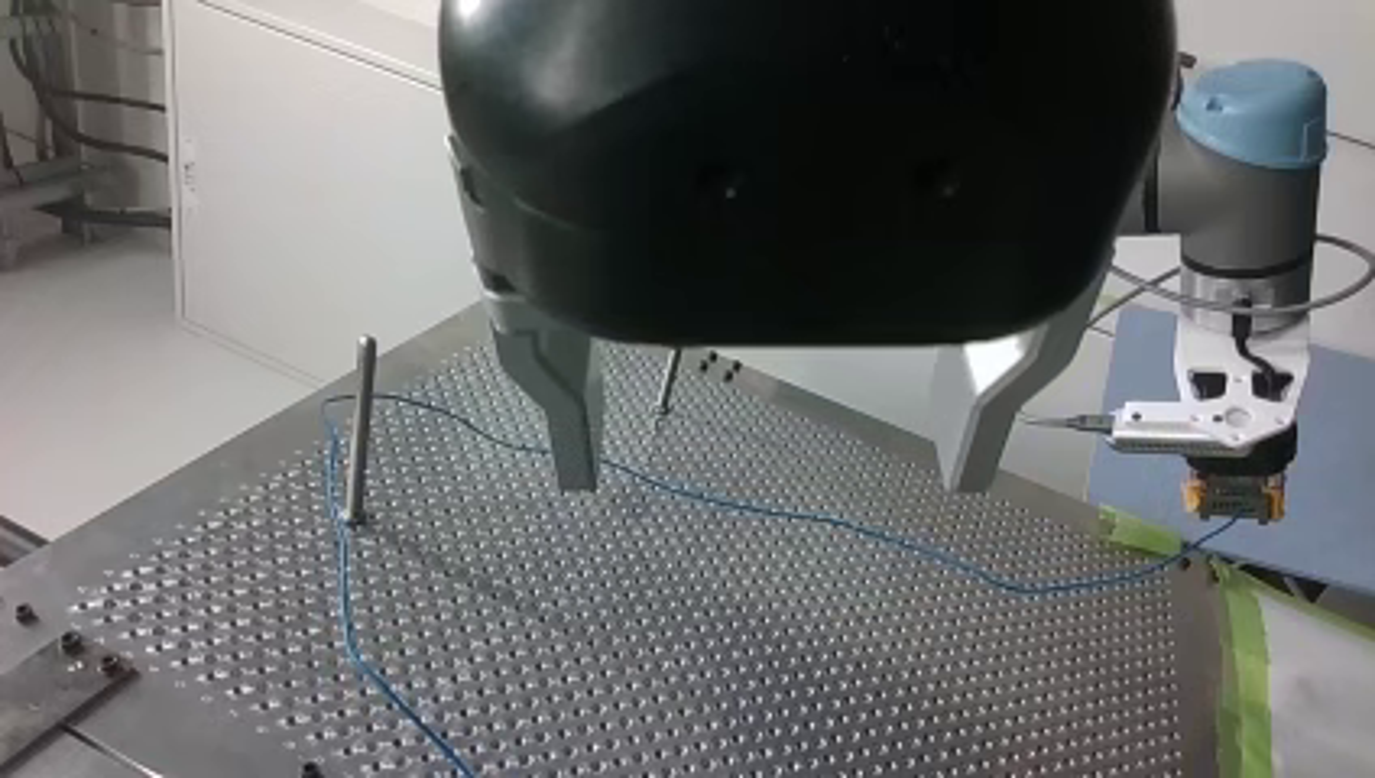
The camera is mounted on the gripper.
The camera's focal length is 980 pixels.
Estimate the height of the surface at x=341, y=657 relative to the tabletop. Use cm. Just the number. 0.0
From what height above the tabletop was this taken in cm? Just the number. 50.6
